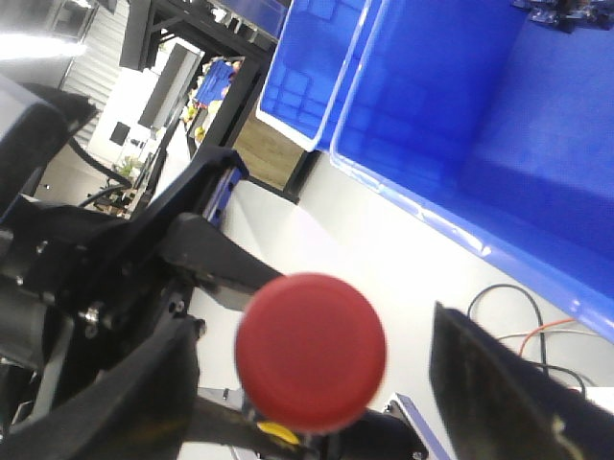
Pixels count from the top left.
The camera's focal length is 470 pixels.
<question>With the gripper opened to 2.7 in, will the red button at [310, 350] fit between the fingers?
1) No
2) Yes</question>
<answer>2</answer>
